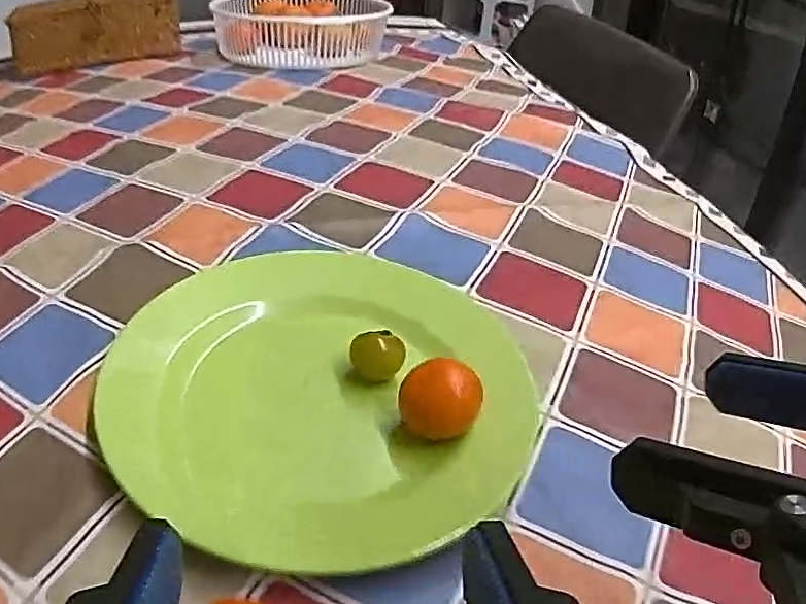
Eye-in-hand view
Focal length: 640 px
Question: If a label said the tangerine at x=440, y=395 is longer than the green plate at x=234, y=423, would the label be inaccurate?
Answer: yes

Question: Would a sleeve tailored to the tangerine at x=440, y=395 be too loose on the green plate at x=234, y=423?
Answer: no

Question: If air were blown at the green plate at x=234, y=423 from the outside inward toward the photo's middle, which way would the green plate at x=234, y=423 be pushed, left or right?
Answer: right

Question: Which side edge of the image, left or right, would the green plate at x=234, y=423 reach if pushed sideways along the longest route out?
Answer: right

